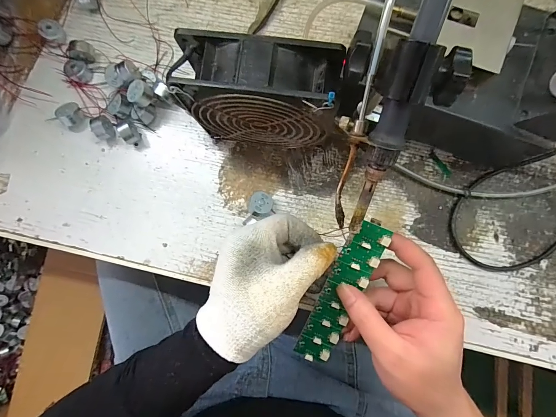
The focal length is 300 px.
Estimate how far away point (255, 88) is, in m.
0.235
